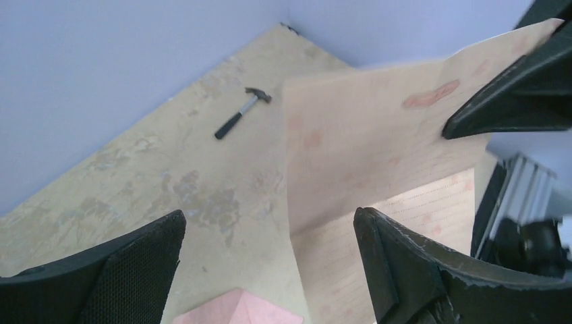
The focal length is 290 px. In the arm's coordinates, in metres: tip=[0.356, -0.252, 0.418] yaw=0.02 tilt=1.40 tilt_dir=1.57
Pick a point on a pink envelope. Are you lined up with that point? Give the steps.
Pink envelope: at (237, 307)
Going straight down, the gripper lands at: (258, 305)
Error right in the image ≈ -0.036 m
Error up in the image ≈ -0.004 m
Image right, in the arm's axes = (cos(yaw), sin(yaw)) = (cos(0.02), sin(0.02)) = (1.000, 0.020)
Image up, in the arm's axes = (-sin(yaw), cos(yaw)) = (-0.020, 1.000)
Move = error right · image right + error up · image up = -0.036 · (1.000, 0.020) + (-0.004) · (-0.020, 1.000) = (-0.036, -0.005) m
Target = tip + move = (0.356, -0.252) + (-0.036, -0.005) = (0.320, -0.257) m
Length of the move = √((-0.036)² + (-0.005)²) = 0.036 m
Lined up (within 0.02 m)? 0.036 ≥ 0.02, so no
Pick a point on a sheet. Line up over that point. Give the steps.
Sheet: at (370, 151)
Going straight down, the gripper lands at: (258, 305)
Error right in the image ≈ 0.045 m
Error up in the image ≈ 0.024 m
Image right, in the arm's axes = (cos(yaw), sin(yaw)) = (cos(0.02), sin(0.02)) = (1.000, 0.020)
Image up, in the arm's axes = (-sin(yaw), cos(yaw)) = (-0.020, 1.000)
Move = error right · image right + error up · image up = 0.045 · (1.000, 0.020) + 0.024 · (-0.020, 1.000) = (0.045, 0.025) m
Target = tip + move = (0.356, -0.252) + (0.045, 0.025) = (0.401, -0.227) m
Length of the move = √(0.045² + 0.025²) = 0.051 m
Lined up to begin with (within 0.02 m)? 0.051 ≥ 0.02, so no
